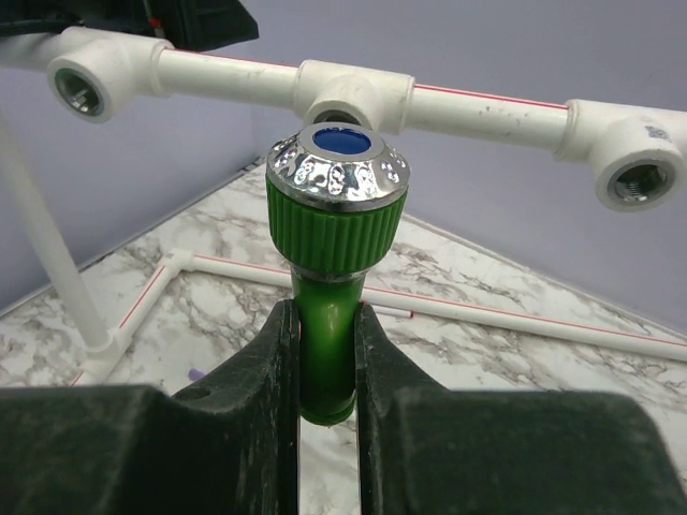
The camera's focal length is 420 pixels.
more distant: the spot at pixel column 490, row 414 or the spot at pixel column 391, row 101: The spot at pixel column 391, row 101.
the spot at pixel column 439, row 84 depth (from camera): 63.3 cm.
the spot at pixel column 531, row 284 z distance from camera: 68.9 cm.
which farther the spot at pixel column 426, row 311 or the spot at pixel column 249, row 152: The spot at pixel column 249, row 152.
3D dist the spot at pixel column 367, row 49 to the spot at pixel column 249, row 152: 38.3 cm.
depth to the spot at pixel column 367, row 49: 66.7 cm.
